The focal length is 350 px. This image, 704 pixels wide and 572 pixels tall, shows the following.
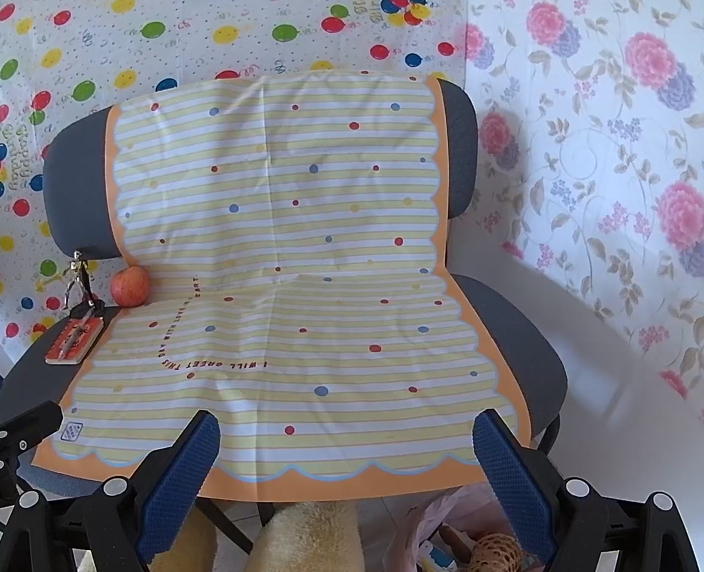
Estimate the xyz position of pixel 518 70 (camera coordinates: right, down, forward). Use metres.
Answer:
(0.376, -0.503, 0.611)

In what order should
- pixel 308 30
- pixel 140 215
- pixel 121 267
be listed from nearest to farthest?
pixel 140 215
pixel 308 30
pixel 121 267

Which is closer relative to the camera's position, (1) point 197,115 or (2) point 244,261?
(1) point 197,115

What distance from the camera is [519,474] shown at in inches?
2.81

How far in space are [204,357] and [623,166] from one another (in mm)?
740

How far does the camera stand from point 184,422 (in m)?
0.30

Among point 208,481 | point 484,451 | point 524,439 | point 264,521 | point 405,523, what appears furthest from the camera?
point 405,523

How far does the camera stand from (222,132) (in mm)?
464

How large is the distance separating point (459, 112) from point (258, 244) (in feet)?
1.36

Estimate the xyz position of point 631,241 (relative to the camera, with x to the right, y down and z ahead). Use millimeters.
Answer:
(507, -96, 473)

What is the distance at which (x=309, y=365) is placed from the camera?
0.39 m

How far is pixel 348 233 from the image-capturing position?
57.5 cm

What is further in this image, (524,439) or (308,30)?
(308,30)

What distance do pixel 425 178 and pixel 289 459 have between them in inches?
18.39

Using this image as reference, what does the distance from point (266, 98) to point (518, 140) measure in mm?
553

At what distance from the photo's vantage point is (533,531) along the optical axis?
0.06 metres

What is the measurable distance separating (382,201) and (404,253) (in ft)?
0.33

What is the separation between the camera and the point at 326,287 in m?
0.56

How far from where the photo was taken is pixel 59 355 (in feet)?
1.21

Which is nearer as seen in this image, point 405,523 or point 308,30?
point 405,523

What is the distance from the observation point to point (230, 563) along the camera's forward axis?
49.4 cm

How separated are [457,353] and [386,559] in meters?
0.34

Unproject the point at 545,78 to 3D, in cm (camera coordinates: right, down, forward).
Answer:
(40.7, -45.2, 55.4)
